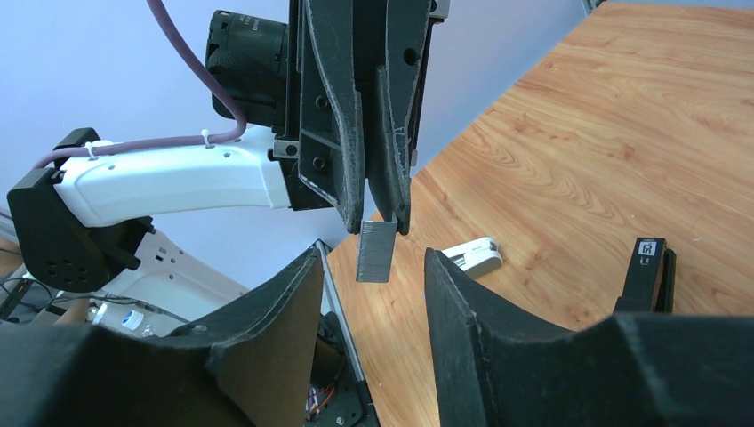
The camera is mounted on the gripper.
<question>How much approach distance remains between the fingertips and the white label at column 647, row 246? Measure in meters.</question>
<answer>0.128 meters in the pointing direction.</answer>
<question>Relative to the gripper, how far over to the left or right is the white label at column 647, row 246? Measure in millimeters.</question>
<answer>Around 273 millimeters to the right.</answer>
